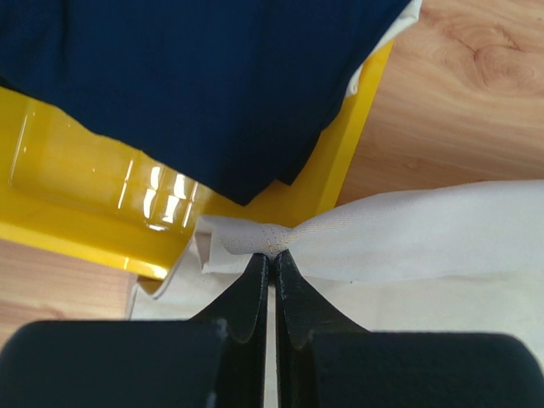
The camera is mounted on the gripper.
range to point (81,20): 19.4 cm.
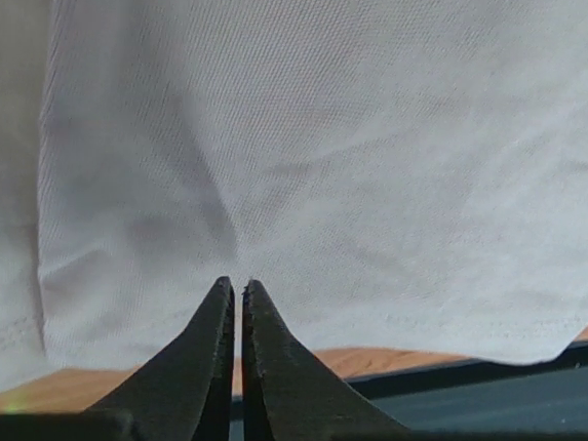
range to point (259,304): 12.6 cm.
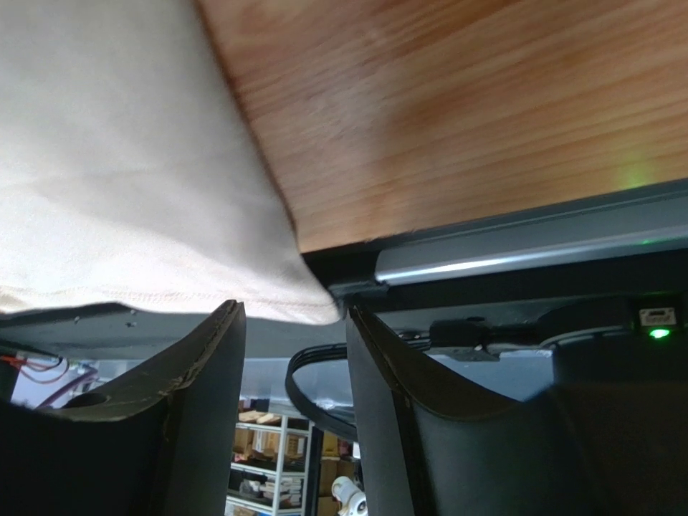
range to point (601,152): 8.9 cm.
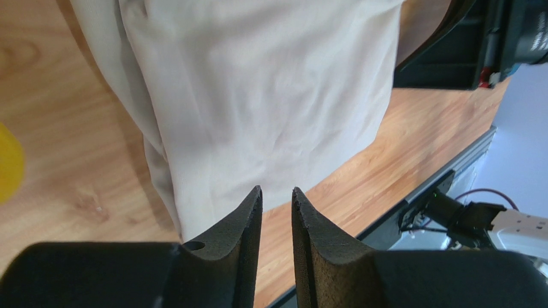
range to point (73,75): 14.7 cm.
